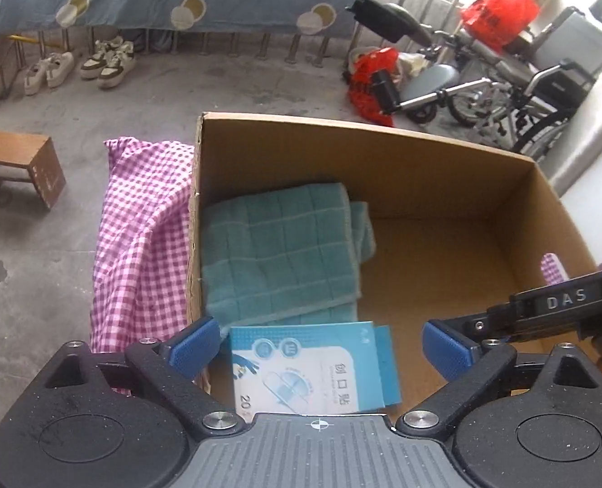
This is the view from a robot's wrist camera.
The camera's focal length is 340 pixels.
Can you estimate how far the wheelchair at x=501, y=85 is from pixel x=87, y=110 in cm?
Close to 147.2cm.

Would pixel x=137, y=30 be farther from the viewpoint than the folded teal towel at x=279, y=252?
Yes.

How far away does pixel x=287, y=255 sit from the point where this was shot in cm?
Roughly 26.9cm.

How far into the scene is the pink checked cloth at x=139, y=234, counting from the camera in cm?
It's 24.8cm away.

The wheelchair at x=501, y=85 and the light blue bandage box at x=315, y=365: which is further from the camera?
The wheelchair, by depth.

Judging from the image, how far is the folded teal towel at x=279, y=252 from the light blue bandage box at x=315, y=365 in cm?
They're about 9.2cm apart.

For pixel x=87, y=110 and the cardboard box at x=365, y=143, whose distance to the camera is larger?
Looks like pixel x=87, y=110.

